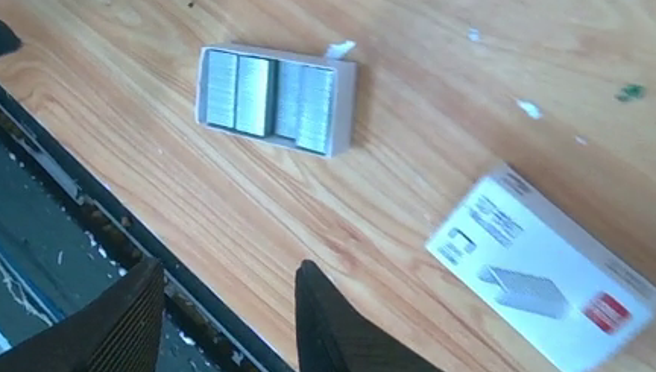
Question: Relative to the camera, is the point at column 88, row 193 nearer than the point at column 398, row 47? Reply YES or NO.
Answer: NO.

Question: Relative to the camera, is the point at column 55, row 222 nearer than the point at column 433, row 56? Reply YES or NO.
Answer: NO.

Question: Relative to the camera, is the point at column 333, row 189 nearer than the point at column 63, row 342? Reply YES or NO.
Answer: NO.

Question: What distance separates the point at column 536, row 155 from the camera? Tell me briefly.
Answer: Approximately 0.19 metres.

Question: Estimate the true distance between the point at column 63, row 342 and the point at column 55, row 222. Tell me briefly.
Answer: Estimated: 0.26 metres.

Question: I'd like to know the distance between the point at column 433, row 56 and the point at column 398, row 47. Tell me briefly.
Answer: Best guess: 0.01 metres.

